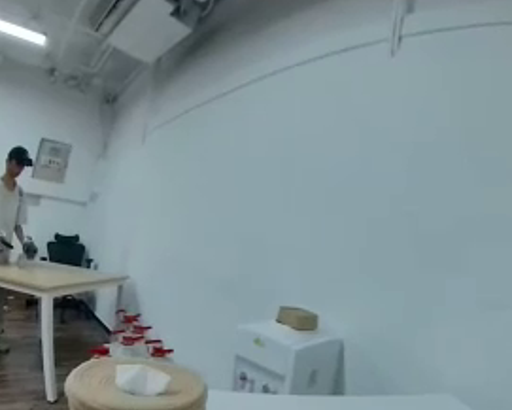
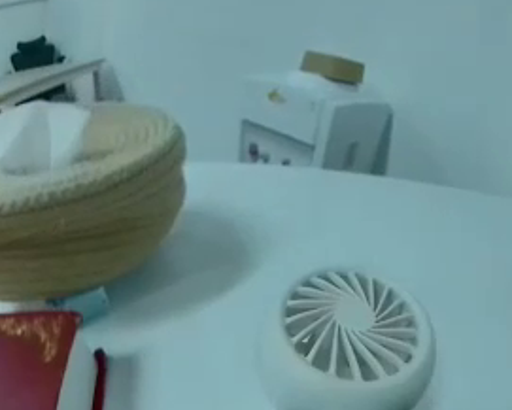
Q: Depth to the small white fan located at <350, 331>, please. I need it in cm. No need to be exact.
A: 9
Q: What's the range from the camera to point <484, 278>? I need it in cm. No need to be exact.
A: 27
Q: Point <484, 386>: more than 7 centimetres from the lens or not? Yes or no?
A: yes
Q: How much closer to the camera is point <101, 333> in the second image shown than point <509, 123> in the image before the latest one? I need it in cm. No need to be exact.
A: 52
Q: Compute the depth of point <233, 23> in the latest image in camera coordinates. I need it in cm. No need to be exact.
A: 117
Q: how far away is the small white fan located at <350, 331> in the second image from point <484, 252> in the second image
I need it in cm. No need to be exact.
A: 36
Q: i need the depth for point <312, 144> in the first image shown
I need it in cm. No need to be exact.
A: 139
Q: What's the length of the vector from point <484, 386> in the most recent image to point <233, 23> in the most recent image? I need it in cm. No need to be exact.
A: 138
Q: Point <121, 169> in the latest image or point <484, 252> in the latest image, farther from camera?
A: point <484, 252> in the latest image
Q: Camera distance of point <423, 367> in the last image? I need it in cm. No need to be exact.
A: 8
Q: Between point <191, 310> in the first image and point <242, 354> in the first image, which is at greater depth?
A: point <191, 310> in the first image
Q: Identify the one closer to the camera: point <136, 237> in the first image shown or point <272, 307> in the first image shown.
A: point <272, 307> in the first image shown
